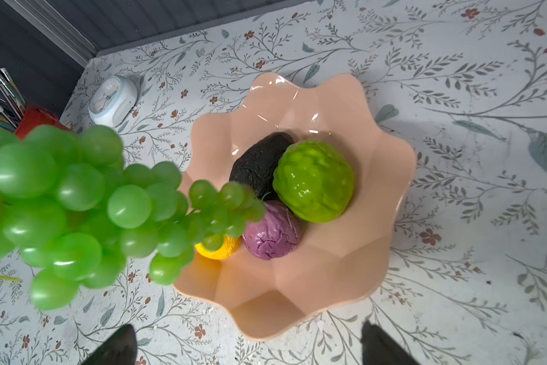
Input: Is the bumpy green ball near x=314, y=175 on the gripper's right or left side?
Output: Right
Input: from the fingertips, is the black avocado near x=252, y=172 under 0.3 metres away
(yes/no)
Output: Yes
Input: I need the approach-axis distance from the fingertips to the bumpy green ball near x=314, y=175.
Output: About 140 millimetres
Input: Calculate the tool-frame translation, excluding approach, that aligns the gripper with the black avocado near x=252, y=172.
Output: Right by 5 millimetres, down by 21 millimetres
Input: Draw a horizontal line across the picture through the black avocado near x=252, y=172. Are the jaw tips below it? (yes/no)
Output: Yes
